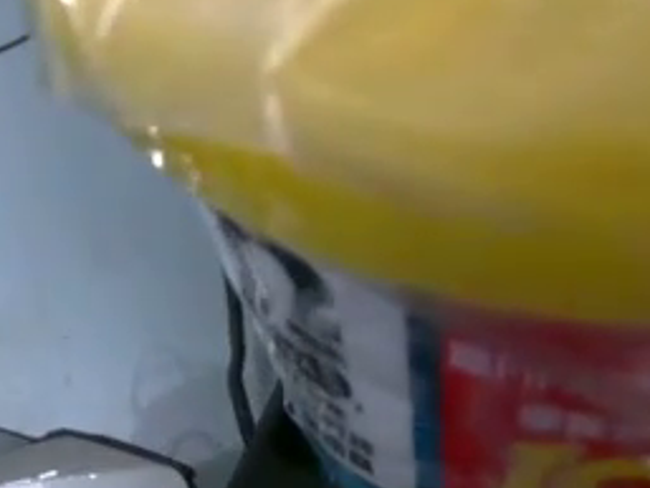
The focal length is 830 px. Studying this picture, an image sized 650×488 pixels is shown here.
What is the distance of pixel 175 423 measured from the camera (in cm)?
111.7

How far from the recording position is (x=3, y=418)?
1158 mm

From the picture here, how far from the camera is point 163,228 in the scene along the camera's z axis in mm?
1250

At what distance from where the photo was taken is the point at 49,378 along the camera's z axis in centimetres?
117.3

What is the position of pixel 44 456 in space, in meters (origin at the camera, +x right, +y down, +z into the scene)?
(-0.283, 0.218, 0.897)

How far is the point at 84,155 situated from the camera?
1326 millimetres

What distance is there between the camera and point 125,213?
4.169 feet

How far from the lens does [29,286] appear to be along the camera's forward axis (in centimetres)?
123.9

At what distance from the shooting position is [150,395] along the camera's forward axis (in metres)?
1.14

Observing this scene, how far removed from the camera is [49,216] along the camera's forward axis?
50.64 inches
